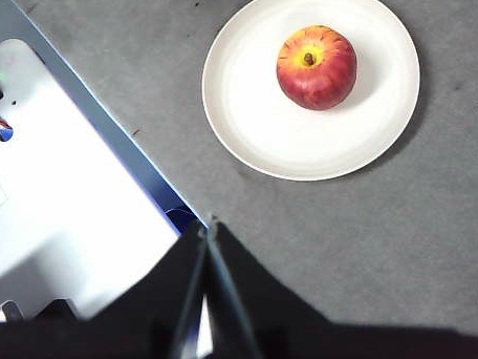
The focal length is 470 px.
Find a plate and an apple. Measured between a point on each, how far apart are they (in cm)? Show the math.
Plate: at (289, 141), depth ~ 45.1 cm
Apple: at (317, 57), depth ~ 40.6 cm
Difference across the image ~ 7.4 cm
Depth difference = 45.1 - 40.6 = 4.5 cm
Distance = sqrt(difference across the image**2 + depth difference**2) = sqrt(7.4**2 + 4.5**2) = 8.7 cm
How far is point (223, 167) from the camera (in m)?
0.47
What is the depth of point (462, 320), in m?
0.38
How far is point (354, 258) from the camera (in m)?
0.41
